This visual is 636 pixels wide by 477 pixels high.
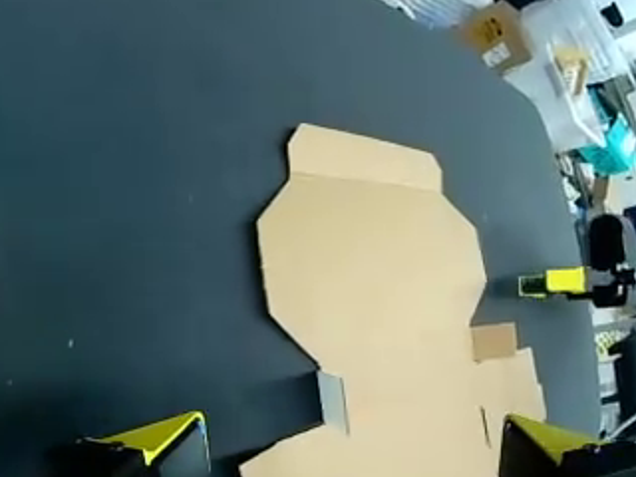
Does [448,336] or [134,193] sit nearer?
[134,193]

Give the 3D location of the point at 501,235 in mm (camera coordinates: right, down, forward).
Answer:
(224, -6, 480)

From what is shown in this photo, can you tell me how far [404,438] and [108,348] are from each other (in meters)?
0.231

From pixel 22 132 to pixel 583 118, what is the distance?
135.6cm

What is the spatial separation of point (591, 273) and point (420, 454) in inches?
10.31

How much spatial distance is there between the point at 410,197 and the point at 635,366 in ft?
3.816

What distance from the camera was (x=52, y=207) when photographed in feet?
0.648

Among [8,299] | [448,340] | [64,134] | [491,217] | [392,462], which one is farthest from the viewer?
[491,217]

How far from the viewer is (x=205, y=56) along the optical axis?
0.285 meters

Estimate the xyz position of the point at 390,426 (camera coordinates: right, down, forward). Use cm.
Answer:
(5.4, 14.4, 29.6)

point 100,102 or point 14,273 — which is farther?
point 100,102

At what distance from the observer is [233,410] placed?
0.229 m

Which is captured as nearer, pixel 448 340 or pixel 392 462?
pixel 392 462

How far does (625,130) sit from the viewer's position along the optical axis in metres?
1.308

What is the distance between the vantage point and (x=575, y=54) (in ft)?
3.435

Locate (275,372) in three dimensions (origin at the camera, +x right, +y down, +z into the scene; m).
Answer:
(-0.028, 0.084, 0.253)

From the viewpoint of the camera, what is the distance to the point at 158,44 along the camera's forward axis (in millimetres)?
262

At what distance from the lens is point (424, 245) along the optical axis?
37.5cm

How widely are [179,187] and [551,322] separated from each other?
0.520m

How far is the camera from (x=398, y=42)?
1.494ft

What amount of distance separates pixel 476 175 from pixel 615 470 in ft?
1.509

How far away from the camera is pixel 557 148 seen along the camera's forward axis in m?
1.339

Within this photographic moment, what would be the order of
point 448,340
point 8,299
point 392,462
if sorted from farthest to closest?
point 448,340 > point 392,462 > point 8,299
